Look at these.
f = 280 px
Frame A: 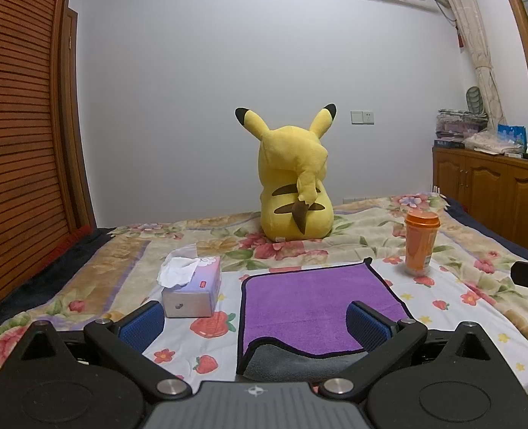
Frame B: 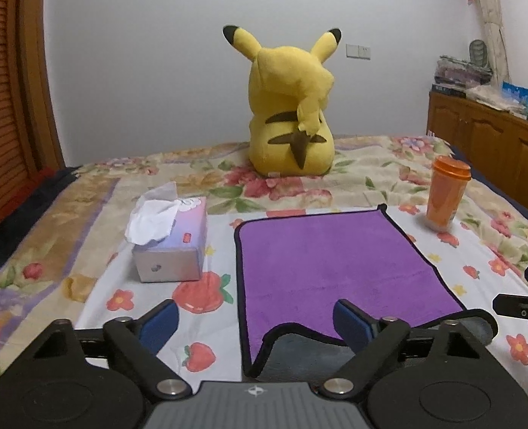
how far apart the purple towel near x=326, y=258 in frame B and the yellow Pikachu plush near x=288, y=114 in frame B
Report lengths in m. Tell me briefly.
Approximately 0.421 m.
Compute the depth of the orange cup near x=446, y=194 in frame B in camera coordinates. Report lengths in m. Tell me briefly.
Estimated at 0.428 m.
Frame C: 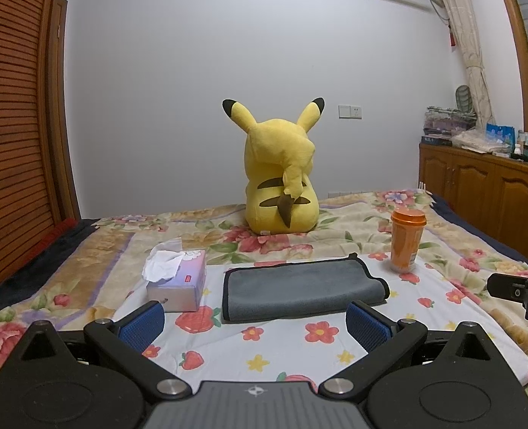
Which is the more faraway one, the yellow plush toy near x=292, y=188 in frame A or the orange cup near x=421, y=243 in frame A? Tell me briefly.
That's the yellow plush toy.
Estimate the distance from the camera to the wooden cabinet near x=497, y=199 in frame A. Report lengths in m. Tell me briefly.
The depth is 1.185 m.
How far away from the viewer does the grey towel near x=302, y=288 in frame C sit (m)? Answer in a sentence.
The grey towel near x=302, y=288 in frame C sits about 0.509 m away.
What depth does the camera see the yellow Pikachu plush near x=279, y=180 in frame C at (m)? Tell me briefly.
It's roughly 0.837 m from the lens.
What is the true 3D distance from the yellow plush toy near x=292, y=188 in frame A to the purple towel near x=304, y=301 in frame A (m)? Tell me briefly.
They're about 0.422 m apart.
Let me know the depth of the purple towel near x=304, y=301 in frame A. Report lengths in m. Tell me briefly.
Somewhere near 0.491 m.
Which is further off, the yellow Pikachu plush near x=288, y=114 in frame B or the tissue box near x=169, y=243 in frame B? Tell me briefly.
The farther one is the yellow Pikachu plush.
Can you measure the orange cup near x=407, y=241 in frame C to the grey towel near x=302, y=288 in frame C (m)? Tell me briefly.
Around 0.247 m, point to point.
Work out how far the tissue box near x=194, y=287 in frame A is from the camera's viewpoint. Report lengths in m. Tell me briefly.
That's 0.465 m.
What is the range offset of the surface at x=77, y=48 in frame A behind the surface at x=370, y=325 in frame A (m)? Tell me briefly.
Depth difference is 1.366 m.
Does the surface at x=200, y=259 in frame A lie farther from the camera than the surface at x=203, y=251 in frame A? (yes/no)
no
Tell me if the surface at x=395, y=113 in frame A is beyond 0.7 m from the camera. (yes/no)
yes
